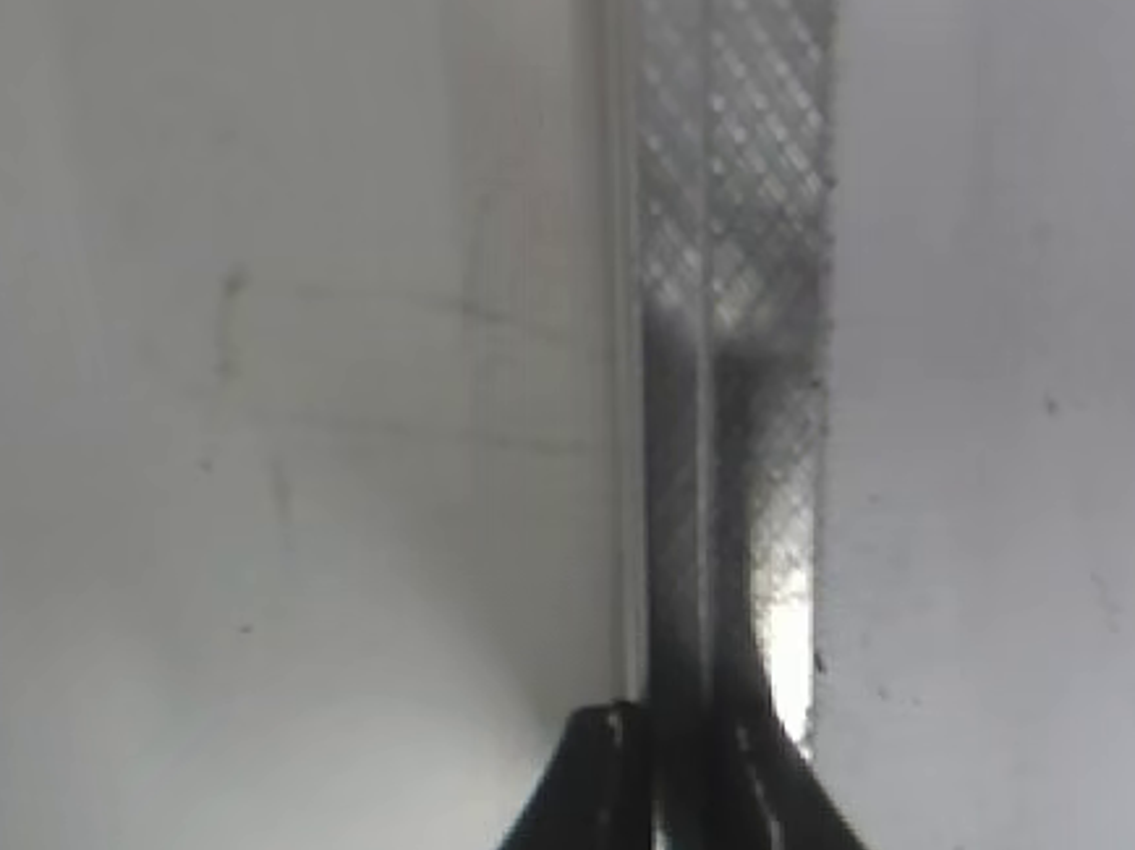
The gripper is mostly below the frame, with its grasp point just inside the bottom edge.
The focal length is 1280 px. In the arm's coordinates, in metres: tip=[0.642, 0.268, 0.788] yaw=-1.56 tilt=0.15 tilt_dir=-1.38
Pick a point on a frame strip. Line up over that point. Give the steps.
Frame strip: pixel (736, 223)
Going straight down, the gripper lands at: (641, 778)
Offset right in the picture ≈ 0.007 m
Offset up in the picture ≈ 0.056 m
Picture right, in the arm's axes = (cos(yaw), sin(yaw)) = (cos(-1.56), sin(-1.56)) = (0.011, -1.000)
Picture up, in the arm's axes = (-sin(yaw), cos(yaw)) = (1.000, 0.011)
Move = offset right × picture right + offset up × picture up = 0.007 × (0.011, -1.000) + 0.056 × (1.000, 0.011) = (0.056, -0.006) m
Goal = tip + move = (0.642, 0.268) + (0.056, -0.006) = (0.698, 0.262) m
Distance to move = √(0.056² + (-0.006)²) = 0.056 m
Lined up before moving (within 0.02 m)? 0.056 ≥ 0.02, so no
